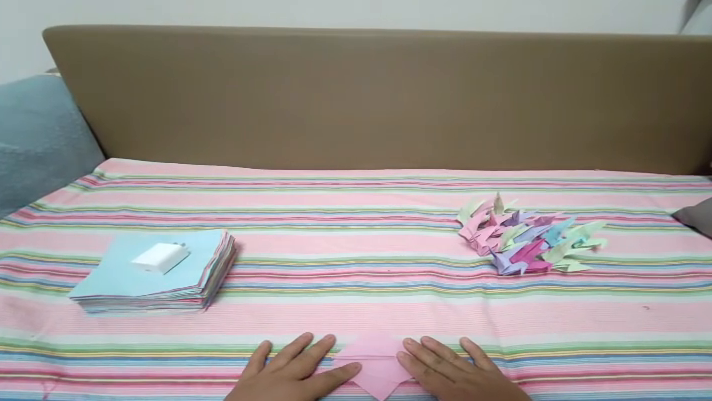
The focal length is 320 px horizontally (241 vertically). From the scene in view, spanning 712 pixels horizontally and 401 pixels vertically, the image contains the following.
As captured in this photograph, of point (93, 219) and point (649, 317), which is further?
point (93, 219)

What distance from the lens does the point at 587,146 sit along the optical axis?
29.29 inches

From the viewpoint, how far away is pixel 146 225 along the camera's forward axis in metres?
0.572

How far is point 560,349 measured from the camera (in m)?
0.322

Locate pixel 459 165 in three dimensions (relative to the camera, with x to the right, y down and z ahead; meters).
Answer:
(0.246, -0.108, 0.764)

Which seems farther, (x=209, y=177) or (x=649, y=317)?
(x=209, y=177)

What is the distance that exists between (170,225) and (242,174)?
0.230 m

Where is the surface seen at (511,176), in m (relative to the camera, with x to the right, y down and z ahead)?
(0.364, -0.073, 0.742)

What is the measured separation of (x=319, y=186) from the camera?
27.23 inches

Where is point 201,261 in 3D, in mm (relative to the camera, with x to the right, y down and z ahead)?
(-195, 104, 407)

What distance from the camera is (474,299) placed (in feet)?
1.274

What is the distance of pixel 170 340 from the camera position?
0.343 metres

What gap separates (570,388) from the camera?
0.281 m

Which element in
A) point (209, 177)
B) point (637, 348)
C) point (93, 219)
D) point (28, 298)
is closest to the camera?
point (637, 348)

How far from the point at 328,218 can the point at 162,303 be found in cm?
29.4

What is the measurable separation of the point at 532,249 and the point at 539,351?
171 mm

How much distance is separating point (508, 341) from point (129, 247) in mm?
498

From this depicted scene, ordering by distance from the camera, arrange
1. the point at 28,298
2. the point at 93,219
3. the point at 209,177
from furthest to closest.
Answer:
1. the point at 209,177
2. the point at 93,219
3. the point at 28,298

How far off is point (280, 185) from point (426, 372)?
21.18 inches

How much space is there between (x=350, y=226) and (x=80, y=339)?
15.22 inches

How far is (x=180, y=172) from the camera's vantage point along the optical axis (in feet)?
2.545

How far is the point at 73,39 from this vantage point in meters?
0.726

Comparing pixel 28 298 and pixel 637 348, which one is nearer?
pixel 637 348
